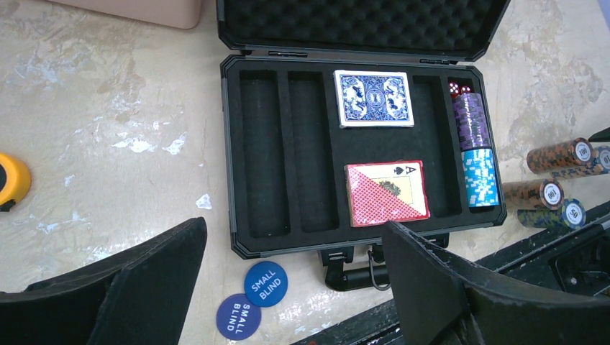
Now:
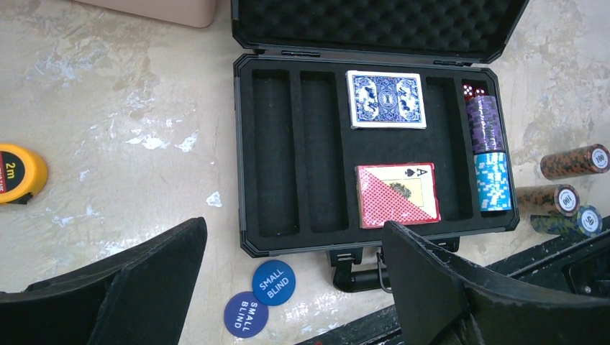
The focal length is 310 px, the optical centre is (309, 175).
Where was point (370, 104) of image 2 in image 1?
[358, 103]
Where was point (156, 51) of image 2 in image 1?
[141, 53]
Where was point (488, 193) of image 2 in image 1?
[476, 189]
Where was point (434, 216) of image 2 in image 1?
[423, 213]
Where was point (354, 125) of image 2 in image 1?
[342, 124]
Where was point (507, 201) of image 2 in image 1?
[494, 196]
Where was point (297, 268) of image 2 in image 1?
[289, 268]
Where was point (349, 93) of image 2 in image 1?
[337, 92]
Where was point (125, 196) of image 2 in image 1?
[112, 201]
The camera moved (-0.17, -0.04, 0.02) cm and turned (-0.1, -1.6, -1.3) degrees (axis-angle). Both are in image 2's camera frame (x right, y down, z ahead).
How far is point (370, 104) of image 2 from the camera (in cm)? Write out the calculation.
Same point in image 1: (358, 103)
Lens distortion: small
Without the rotation = (358, 103) rotated by (0.1, 1.6, 1.3) degrees = (369, 103)
Disparity in x = 369 - 370 = -1 px, too small to triangulate
Estimated depth: about 33.9 cm
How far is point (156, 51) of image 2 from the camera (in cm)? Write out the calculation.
Same point in image 1: (141, 53)
Lens distortion: small
Without the rotation = (141, 53) rotated by (0.1, 1.6, 1.3) degrees = (155, 51)
Disparity in x = 155 - 156 = -1 px, too small to triangulate
Estimated depth: about 35.1 cm
